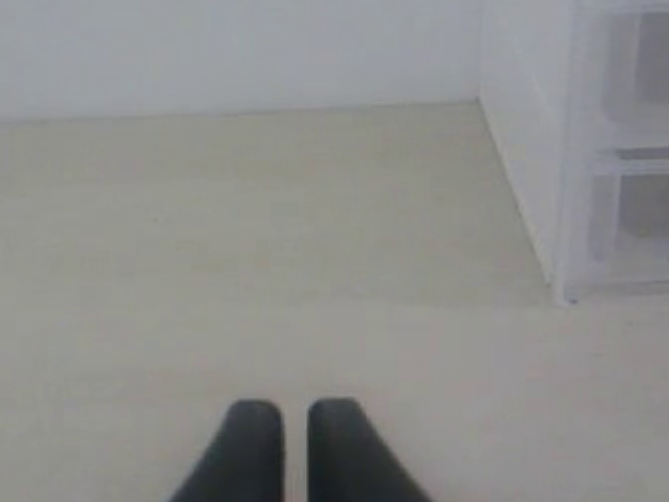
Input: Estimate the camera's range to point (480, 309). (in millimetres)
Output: 478 mm
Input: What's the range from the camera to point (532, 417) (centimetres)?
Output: 40.9 cm
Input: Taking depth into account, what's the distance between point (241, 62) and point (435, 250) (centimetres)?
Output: 24.1 cm
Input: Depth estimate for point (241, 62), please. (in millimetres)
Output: 689 mm
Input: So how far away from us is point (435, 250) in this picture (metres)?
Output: 0.527 m
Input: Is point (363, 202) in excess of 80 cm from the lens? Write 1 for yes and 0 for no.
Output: 0
